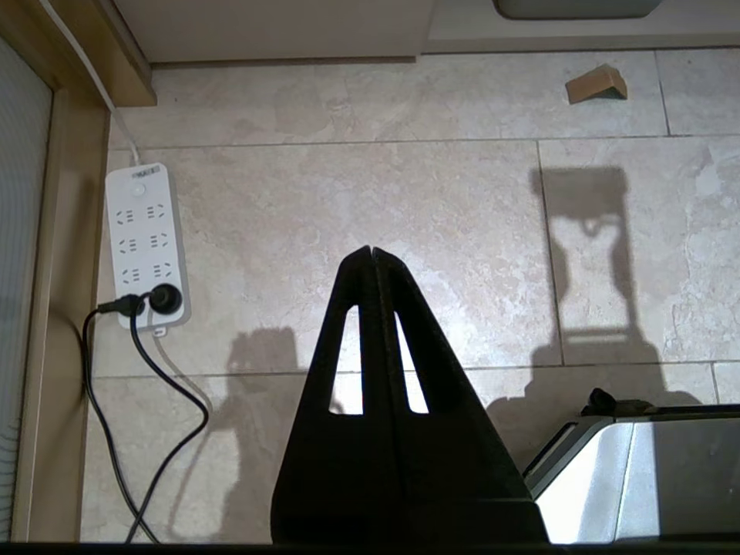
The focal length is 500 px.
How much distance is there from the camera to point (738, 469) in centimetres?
43.0

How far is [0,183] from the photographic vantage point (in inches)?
19.39

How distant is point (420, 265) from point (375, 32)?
328 millimetres

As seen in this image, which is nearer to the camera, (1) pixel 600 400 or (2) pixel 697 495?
(2) pixel 697 495

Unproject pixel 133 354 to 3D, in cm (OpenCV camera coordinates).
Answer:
(-32.0, 10.5, 65.0)

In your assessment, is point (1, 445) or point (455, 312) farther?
point (455, 312)

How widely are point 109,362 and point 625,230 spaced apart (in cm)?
74.2

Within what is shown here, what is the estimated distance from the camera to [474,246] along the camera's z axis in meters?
0.721

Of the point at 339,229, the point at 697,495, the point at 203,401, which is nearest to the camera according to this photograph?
the point at 697,495

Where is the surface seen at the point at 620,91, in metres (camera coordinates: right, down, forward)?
(0.366, -0.275, 0.774)

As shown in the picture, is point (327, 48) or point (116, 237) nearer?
point (116, 237)

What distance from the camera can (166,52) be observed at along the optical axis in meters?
0.695

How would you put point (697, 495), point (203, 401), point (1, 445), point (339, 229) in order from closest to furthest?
point (697, 495)
point (1, 445)
point (203, 401)
point (339, 229)

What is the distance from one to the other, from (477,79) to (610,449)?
56.5cm

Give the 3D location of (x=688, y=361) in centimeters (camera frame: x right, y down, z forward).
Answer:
(42.8, 11.4, 71.1)

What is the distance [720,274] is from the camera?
742 mm

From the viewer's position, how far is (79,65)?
61.3cm

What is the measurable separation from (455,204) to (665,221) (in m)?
0.302

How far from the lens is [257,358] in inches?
26.12

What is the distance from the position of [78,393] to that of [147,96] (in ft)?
1.402

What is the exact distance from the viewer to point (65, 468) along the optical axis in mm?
580

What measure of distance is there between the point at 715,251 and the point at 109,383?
33.85 inches

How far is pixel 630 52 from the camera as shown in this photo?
806 millimetres
